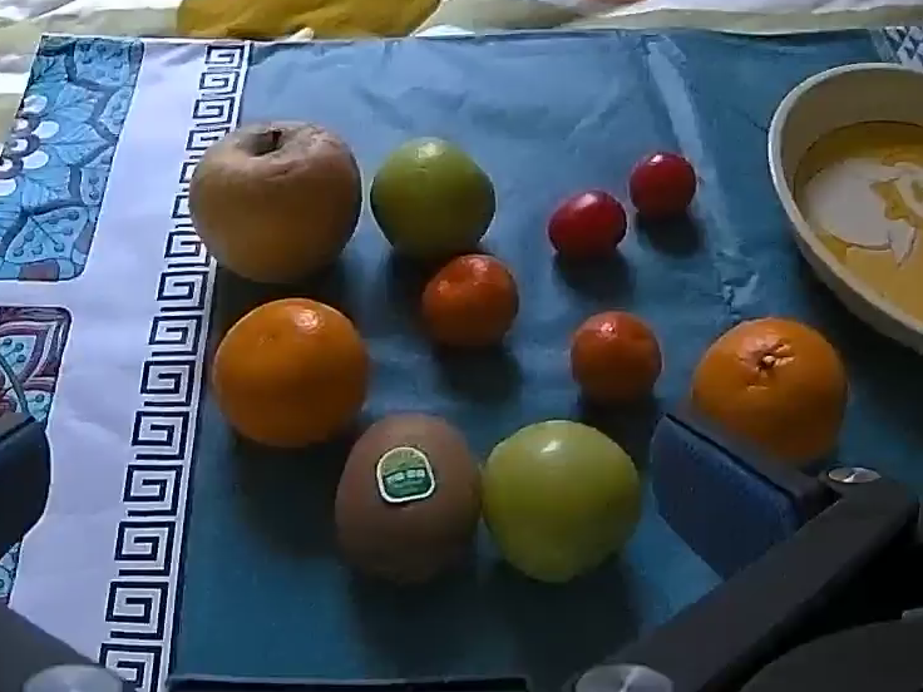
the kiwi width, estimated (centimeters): 4.9
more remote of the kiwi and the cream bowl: cream bowl
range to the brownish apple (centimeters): 38.0
